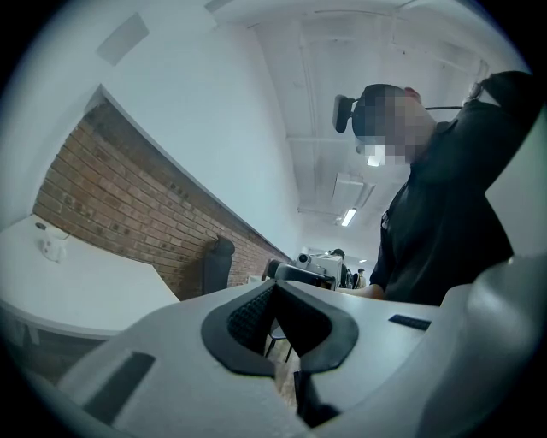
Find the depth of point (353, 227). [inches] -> It's roughly 169.1 in from the lens.
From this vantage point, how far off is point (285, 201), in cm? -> Roughly 270.7 cm from the viewpoint.
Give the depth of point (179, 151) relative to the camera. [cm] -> Approximately 64.9 cm.
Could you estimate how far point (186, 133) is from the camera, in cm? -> 64.9 cm.
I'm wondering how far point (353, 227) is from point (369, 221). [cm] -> roughly 68.3 cm
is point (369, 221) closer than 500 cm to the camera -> Yep
